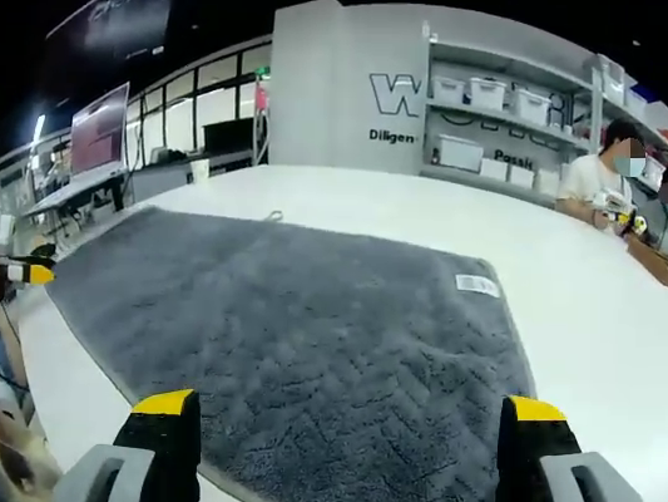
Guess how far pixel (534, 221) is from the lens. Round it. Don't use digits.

sixty centimetres

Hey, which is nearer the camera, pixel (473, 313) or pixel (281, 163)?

pixel (473, 313)

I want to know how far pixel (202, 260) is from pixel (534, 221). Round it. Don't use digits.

eighty centimetres

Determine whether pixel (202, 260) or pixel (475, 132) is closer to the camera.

pixel (202, 260)

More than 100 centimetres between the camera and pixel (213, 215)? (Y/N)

N

